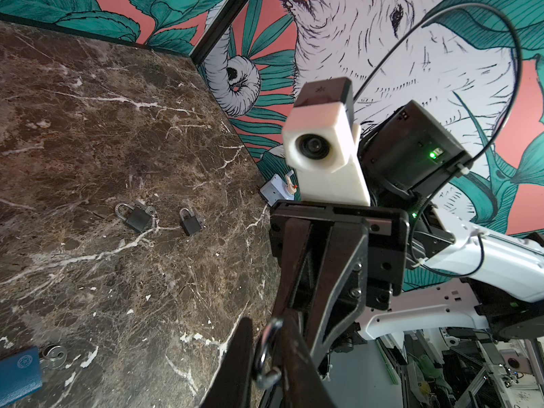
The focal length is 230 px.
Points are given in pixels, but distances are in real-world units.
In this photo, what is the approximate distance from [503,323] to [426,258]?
19.5 cm

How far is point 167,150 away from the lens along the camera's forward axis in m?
0.469

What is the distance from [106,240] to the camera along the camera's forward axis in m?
0.320

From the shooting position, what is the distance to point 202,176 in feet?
1.694

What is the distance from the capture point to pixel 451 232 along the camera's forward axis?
10.63 inches

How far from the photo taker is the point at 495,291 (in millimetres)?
340

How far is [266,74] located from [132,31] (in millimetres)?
354

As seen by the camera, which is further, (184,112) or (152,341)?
(184,112)

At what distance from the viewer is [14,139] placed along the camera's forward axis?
282 mm

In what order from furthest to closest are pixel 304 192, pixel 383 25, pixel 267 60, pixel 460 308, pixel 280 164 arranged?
pixel 280 164 > pixel 267 60 > pixel 383 25 > pixel 460 308 > pixel 304 192

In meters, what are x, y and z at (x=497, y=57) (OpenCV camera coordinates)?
(0.470, -0.285, 0.485)

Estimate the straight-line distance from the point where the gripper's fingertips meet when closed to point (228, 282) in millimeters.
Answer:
379

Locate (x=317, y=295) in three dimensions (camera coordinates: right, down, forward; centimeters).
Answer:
(2.5, 4.7, 13.0)

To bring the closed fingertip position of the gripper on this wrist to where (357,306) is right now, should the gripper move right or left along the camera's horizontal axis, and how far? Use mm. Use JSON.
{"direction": "right", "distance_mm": 62}

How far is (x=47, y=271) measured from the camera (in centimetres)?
26.1

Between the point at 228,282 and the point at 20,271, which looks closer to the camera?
the point at 20,271

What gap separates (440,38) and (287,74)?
36.2 cm

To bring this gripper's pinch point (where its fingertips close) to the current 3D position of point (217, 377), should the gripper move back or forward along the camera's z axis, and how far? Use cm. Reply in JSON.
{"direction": "back", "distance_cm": 3.0}

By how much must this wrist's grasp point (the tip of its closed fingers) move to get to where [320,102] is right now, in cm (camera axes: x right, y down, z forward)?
(3.1, -10.0, 3.0)

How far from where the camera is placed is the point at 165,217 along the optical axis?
40.4 cm

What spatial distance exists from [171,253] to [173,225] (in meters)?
0.049

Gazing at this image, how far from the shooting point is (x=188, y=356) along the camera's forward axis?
1.128 feet

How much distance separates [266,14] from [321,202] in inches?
26.28

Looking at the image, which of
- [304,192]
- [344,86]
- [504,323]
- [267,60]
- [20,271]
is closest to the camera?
[344,86]

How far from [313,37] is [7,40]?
0.607m

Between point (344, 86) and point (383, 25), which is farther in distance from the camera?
point (383, 25)

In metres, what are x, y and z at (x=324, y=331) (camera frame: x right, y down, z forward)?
(0.028, 0.063, 0.125)
